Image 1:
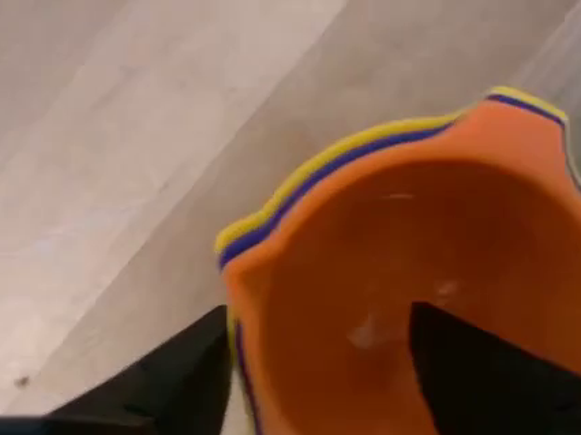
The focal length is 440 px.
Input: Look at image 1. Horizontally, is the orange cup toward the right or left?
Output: right
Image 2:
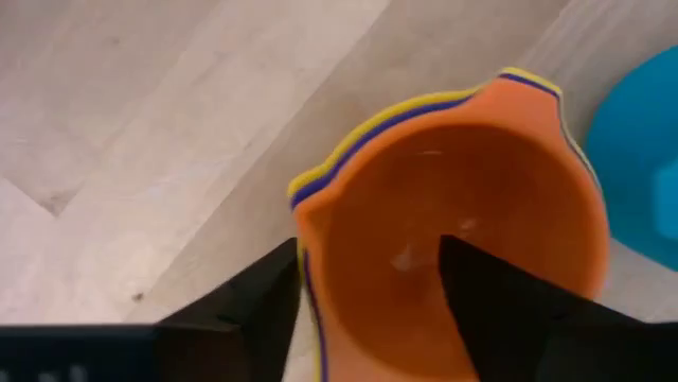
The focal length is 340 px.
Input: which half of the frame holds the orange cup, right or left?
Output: right
